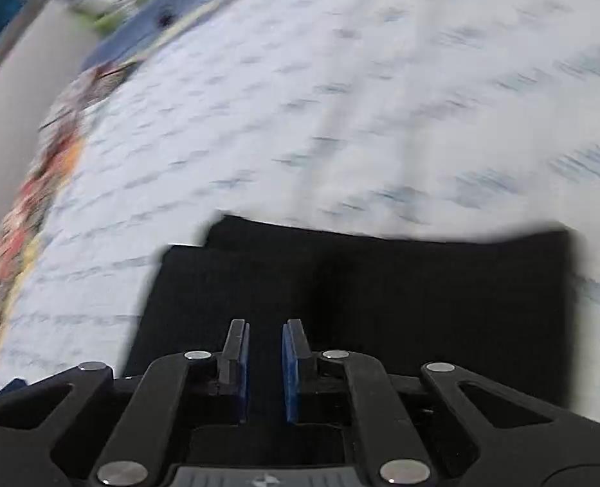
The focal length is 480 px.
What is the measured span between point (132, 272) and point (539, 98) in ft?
1.279

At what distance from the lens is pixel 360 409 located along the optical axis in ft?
0.247

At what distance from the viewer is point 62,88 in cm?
226.9

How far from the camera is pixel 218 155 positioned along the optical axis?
44.2 cm

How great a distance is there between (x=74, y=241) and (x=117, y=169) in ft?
0.412

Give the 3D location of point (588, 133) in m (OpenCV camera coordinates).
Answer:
(0.134, -0.049, 0.188)

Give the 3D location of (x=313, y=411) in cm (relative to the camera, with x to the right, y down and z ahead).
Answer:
(0.3, 3.5, 9.5)

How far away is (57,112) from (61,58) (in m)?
1.191

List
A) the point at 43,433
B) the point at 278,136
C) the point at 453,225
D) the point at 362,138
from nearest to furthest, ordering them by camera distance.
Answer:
the point at 43,433 < the point at 453,225 < the point at 362,138 < the point at 278,136

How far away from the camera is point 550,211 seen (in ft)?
0.619

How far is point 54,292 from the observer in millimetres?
626

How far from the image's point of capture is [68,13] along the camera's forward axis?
2276 millimetres

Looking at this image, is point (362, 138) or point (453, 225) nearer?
point (453, 225)

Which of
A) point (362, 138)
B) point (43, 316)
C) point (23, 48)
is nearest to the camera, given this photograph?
point (362, 138)

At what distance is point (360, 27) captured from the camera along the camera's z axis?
0.368 meters

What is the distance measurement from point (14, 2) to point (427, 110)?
2.786 meters

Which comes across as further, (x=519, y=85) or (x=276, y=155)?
(x=276, y=155)

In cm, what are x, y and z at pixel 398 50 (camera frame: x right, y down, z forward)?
(7.2, -13.8, 31.9)

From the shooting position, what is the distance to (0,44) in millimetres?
2055

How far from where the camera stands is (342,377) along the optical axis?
0.098 meters

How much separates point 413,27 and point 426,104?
8.5cm

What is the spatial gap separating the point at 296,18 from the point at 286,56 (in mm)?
65

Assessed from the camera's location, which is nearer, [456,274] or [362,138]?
[456,274]
